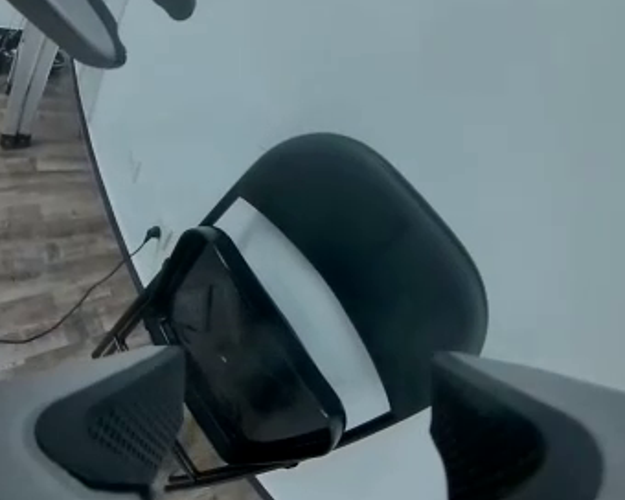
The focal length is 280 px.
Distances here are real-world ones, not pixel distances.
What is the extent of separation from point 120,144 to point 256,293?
895 mm

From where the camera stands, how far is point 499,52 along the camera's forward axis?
0.253 m

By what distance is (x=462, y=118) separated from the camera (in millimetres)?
303

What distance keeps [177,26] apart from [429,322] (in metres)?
0.908

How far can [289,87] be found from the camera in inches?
16.93

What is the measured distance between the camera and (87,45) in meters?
0.118

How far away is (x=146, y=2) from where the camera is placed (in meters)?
0.663

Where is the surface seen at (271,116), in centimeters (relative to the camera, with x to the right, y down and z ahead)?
(-7.6, -24.2, 46.4)

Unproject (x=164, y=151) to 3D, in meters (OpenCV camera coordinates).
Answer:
(-0.416, -0.268, 0.686)

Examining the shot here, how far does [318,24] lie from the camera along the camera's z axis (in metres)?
0.373

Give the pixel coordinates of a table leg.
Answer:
[17,89]

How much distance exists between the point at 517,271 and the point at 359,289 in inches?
8.24

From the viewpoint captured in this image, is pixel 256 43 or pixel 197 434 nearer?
pixel 256 43

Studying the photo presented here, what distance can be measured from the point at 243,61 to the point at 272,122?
162 mm

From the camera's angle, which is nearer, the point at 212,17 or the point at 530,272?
the point at 530,272

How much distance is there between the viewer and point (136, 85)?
0.743m

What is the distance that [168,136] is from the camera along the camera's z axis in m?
0.664

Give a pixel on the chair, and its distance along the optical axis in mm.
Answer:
(357,236), 388 mm

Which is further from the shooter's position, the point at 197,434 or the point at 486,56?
the point at 197,434
